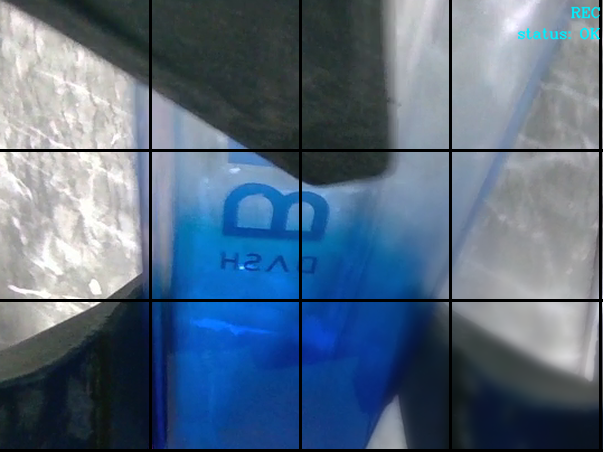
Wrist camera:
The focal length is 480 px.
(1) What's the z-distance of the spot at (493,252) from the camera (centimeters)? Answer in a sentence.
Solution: The depth of the spot at (493,252) is 22 cm.
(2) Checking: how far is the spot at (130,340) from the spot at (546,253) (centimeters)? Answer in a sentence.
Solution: In the real scene, the spot at (130,340) and the spot at (546,253) are separated by 19 cm, point to point.
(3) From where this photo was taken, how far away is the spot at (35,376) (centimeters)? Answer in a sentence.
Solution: From where the picture was taken, the spot at (35,376) is about 7 cm away.
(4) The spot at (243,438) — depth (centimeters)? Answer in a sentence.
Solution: In this image, the depth of the spot at (243,438) is roughly 12 cm.
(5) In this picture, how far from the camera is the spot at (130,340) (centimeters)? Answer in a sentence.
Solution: The spot at (130,340) sits 9 cm from the camera.
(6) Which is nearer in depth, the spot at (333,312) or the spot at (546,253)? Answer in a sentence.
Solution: Between the spot at (546,253) and the spot at (333,312), the nearer to the camera turns out to be the spot at (333,312).
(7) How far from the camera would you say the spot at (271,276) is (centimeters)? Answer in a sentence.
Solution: From the lens, the spot at (271,276) is about 10 cm away.
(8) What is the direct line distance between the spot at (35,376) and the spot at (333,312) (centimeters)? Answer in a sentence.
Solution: The spot at (35,376) and the spot at (333,312) sit about 6 cm from each other.
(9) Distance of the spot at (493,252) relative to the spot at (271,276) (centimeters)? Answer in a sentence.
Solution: The spot at (493,252) lies at a distance from the spot at (271,276) of about 15 cm.
